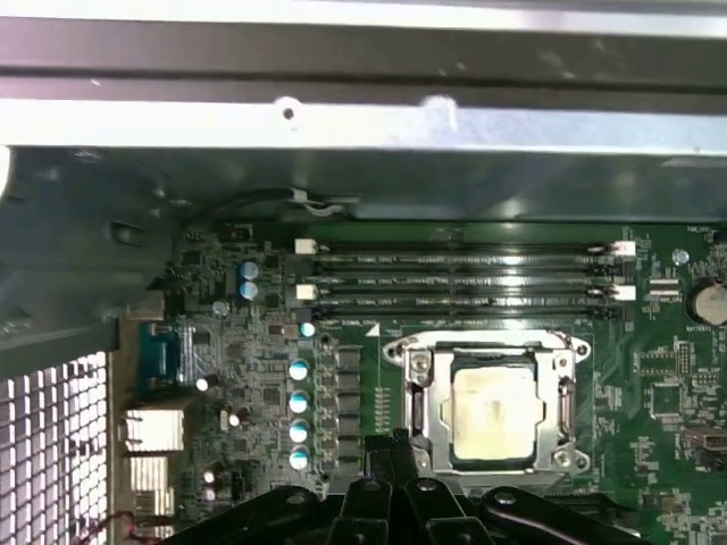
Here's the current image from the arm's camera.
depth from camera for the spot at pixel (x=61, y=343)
The camera is 14.6 cm from the spot at pixel (x=61, y=343).
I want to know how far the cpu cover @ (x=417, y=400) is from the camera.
Looks like 21.4 cm.
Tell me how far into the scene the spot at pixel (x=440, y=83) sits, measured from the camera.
It's 6.9 cm away.
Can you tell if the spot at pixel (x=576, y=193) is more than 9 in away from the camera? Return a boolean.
false
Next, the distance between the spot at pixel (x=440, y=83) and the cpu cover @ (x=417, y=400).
They're about 17.1 cm apart.
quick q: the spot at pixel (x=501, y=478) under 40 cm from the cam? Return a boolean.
true
